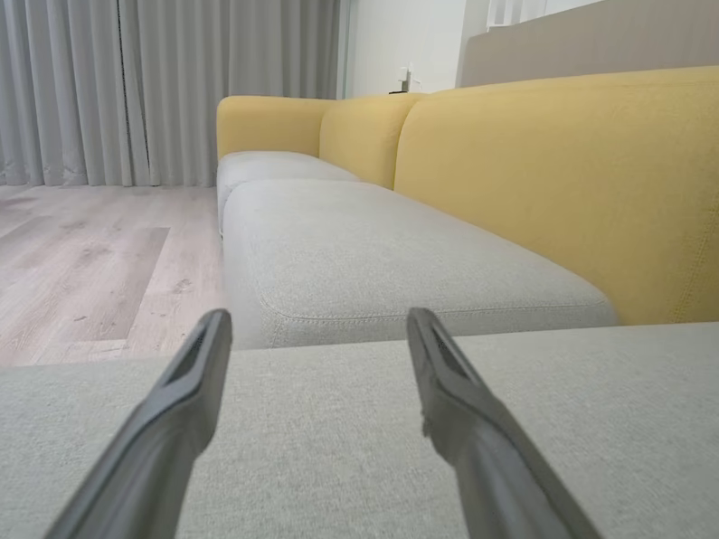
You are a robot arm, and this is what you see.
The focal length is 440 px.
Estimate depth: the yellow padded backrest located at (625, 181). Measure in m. 0.746 m.
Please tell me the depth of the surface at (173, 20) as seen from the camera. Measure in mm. 3125 mm.
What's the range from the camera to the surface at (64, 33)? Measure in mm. 2935 mm.
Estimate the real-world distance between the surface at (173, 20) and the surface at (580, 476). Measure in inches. 147.9 in.
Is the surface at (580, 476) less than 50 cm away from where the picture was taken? Yes.
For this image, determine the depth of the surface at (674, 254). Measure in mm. 673 mm.
